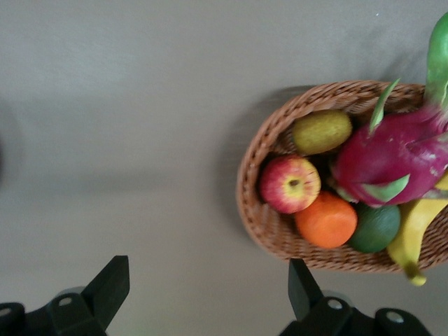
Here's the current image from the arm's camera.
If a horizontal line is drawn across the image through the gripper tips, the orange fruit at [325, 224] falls above it.
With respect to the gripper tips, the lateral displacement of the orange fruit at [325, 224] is 13.0 centimeters to the right.
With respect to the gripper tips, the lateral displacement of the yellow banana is 25.9 centimeters to the right.
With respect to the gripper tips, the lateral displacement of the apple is 8.4 centimeters to the right.
